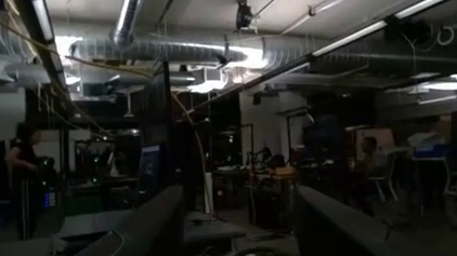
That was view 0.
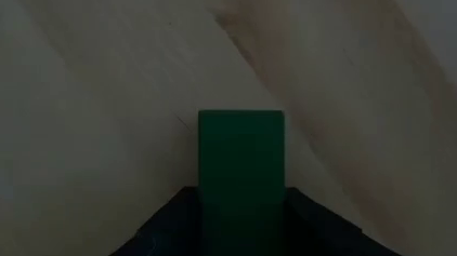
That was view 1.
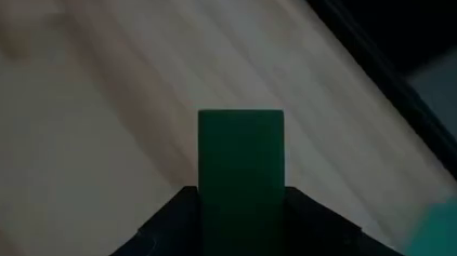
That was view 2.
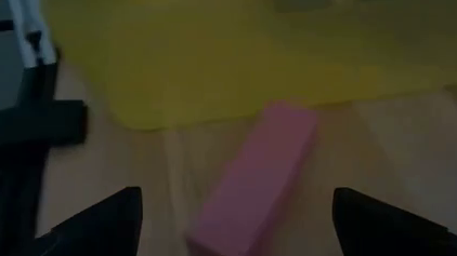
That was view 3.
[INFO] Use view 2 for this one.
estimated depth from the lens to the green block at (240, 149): 0.3 feet.
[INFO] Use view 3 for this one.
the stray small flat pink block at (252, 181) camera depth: 0.5 feet.
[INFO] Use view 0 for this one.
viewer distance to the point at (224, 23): 14.8 feet.
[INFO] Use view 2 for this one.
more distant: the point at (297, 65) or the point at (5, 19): The point at (297, 65).
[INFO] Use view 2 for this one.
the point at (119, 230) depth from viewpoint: 0.8 feet.
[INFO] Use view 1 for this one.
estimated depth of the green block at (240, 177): 0.3 feet.
